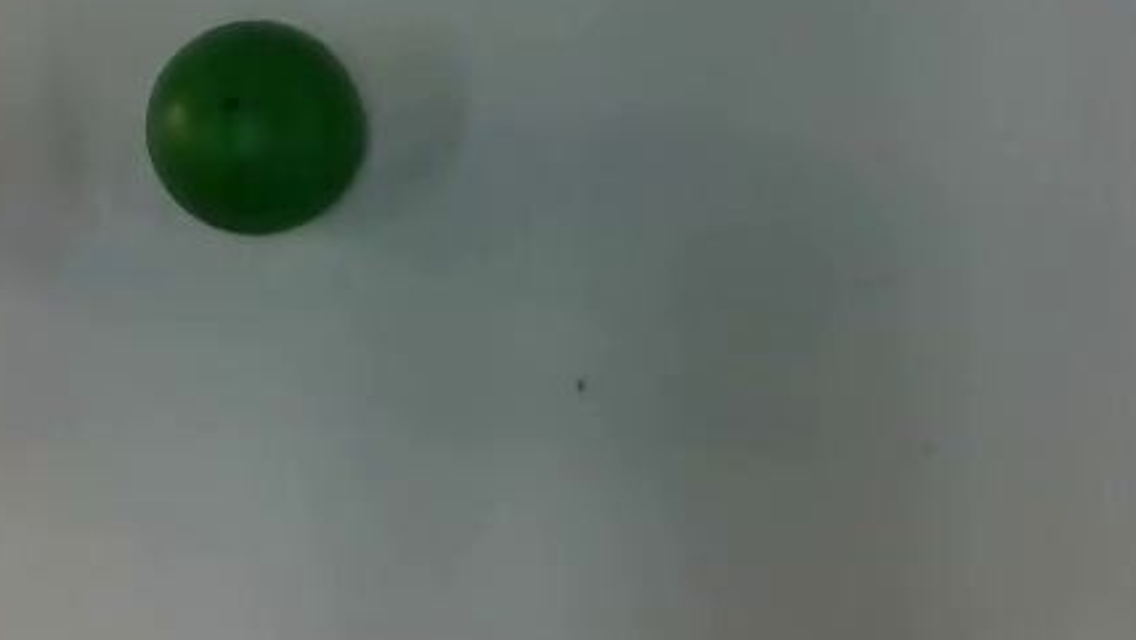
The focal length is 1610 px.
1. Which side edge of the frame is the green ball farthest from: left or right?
right
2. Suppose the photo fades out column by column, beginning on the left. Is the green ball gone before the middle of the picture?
yes
